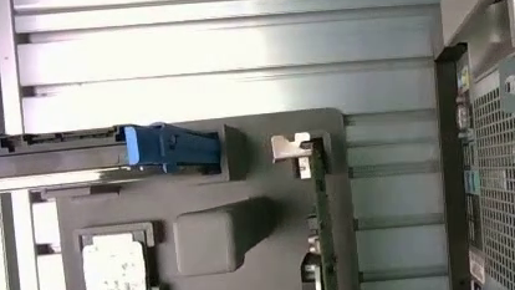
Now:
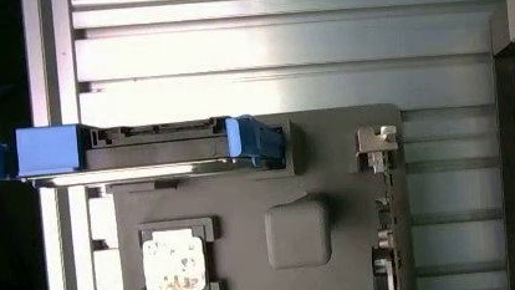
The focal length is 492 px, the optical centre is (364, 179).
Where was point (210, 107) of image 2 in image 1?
[157, 110]
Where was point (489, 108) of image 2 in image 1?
[435, 113]
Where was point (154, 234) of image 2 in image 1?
[95, 239]
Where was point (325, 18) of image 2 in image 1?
[267, 22]
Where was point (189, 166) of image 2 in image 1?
[96, 173]
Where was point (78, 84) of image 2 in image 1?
[22, 88]
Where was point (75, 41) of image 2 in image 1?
[18, 46]
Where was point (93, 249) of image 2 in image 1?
[38, 253]
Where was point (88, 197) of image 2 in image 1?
[32, 201]
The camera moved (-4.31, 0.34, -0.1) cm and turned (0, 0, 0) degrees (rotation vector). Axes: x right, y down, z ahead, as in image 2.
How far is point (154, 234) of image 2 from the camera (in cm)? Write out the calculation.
In image 1: (95, 239)
Lens distortion: small
With the camera's turn undone = (95, 239) rotated by (0, 0, 0) degrees = (95, 239)
Parallax in x = 95 - 154 = -59 px
Pixels from centre = 95 - 364 = -269 px
Depth = (focal length * move right - pixels from centre * move ahead) / parallax = (492 * (-4.31) - (-269) * (-0.1)) / (-59) = (-2120.52 - 26.9) / (-59) = -2147.42 / (-59) = 36.4 cm
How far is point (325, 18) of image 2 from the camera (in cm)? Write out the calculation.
In image 1: (267, 22)
Lens distortion: small
With the camera's turn undone = (267, 22) rotated by (0, 0, 0) degrees = (267, 22)
Parallax in x = 267 - 325 = -58 px
Pixels from centre = 267 - 364 = -97 px
Depth = (focal length * move right - pixels from centre * move ahead) / parallax = (492 * (-4.31) - (-97) * (-0.1)) / (-58) = (-2120.52 - 9.7) / (-58) = -2130.22 / (-58) = 36.7 cm
